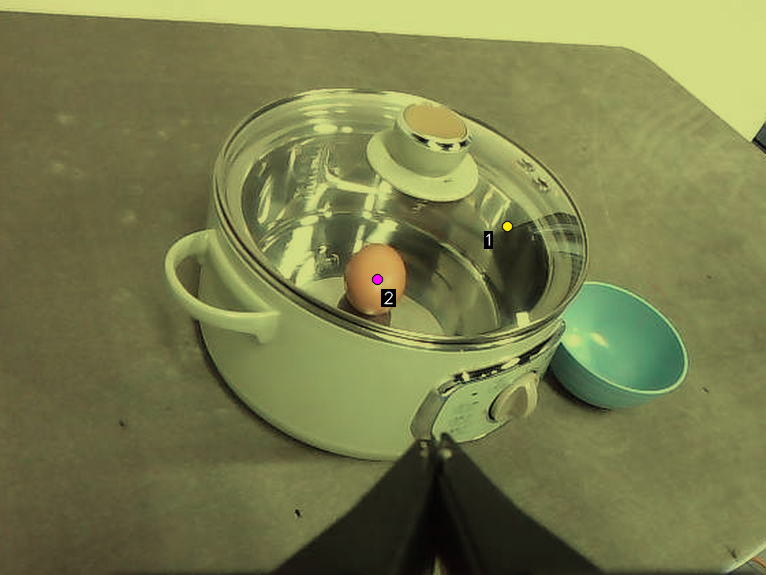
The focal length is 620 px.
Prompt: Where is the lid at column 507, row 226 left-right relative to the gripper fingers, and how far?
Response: 2.2 in to the right.

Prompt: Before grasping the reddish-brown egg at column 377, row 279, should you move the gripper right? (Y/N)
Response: N

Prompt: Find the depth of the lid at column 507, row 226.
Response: Roughly 18.6 in from the viewpoint.

